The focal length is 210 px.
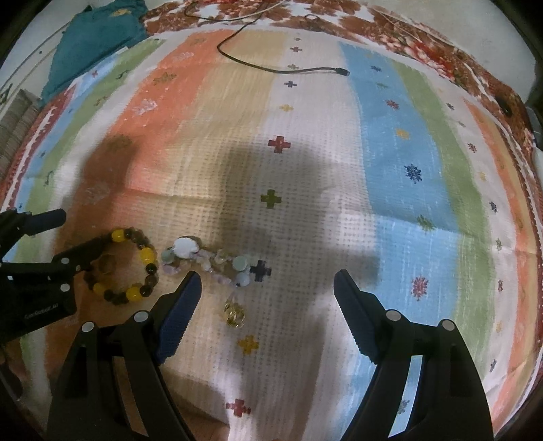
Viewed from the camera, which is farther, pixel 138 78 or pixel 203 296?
pixel 138 78

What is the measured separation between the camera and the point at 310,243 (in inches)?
5.99

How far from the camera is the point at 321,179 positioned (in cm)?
17.0

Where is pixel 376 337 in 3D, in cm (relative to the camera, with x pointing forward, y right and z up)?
(6.1, 3.9, -4.3)

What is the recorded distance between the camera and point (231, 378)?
119mm

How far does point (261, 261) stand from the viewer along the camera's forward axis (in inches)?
5.88

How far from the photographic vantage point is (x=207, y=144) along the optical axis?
0.184m

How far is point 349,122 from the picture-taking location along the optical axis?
0.646ft

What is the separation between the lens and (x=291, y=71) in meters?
0.229

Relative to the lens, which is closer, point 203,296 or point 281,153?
point 203,296

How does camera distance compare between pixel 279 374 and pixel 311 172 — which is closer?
pixel 279 374

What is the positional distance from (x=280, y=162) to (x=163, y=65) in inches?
11.55

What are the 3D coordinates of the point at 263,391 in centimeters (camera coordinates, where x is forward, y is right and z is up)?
(11.5, -0.5, -12.3)

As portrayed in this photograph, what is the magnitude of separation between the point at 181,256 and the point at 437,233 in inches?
9.05

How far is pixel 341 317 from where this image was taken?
0.133 m

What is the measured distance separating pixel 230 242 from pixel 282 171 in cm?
7.3

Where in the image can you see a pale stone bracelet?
[207,263]

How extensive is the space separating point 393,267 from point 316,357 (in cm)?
9.2

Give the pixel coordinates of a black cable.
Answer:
(272, 71)

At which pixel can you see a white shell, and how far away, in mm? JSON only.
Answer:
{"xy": [185, 249], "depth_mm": 150}
